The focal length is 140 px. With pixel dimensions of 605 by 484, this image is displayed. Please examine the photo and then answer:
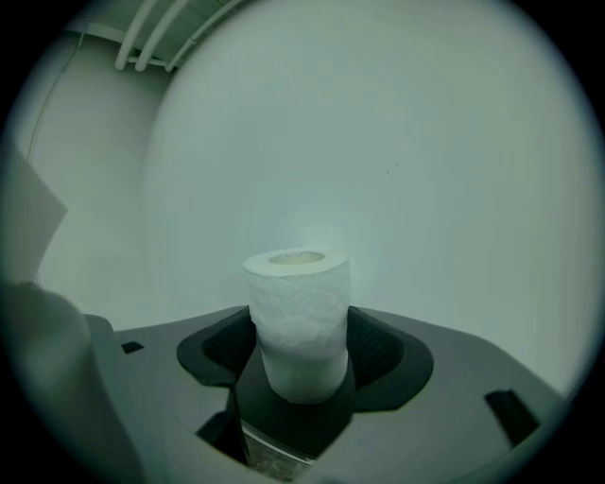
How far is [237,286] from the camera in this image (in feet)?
0.491

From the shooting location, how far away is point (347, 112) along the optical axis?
10.5 cm

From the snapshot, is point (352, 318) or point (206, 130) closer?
point (352, 318)

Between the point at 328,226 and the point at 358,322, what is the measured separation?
7.3 cm

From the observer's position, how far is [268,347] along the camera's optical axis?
0.071 meters

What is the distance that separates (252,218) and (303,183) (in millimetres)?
63

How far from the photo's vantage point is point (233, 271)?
15.0cm

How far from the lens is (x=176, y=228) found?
0.188 meters

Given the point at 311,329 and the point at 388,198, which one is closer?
the point at 311,329

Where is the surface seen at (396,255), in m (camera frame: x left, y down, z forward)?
(-0.073, 0.012, 0.101)

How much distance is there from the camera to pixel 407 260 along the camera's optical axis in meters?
0.098

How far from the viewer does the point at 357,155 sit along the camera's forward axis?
106 millimetres

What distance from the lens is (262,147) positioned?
0.133 meters

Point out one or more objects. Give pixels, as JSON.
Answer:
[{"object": "roll", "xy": [297, 312]}]

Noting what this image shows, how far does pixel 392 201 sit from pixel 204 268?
0.730 ft

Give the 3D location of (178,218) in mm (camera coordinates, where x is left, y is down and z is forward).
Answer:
(201, -35, 185)

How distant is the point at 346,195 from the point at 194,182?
20.8 cm

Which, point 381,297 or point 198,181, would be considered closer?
point 381,297
